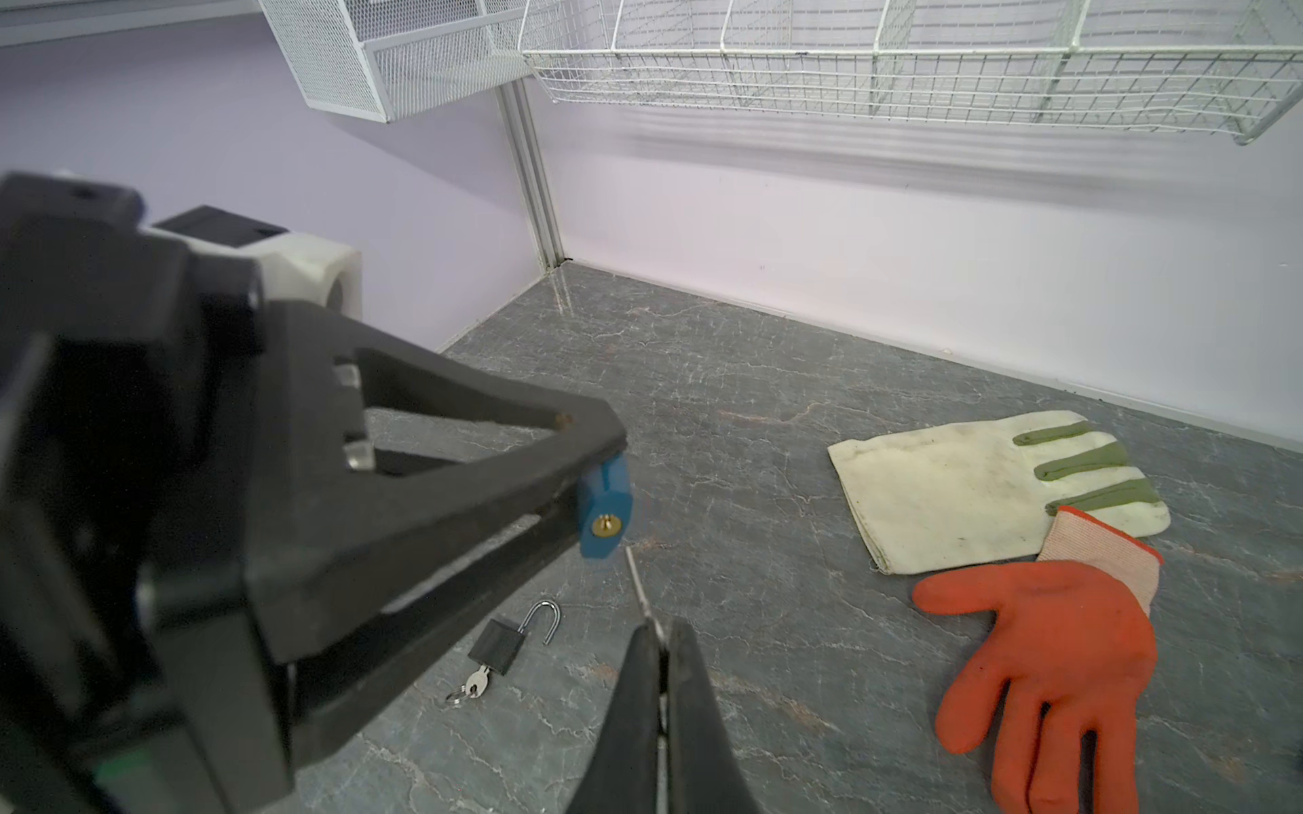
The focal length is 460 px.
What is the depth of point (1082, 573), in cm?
33.5
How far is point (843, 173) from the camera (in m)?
0.526
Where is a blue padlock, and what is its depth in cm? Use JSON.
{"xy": [604, 484], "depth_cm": 11.6}
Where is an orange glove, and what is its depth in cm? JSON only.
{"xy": [1069, 651], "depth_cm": 29.9}
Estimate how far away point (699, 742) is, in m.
0.061
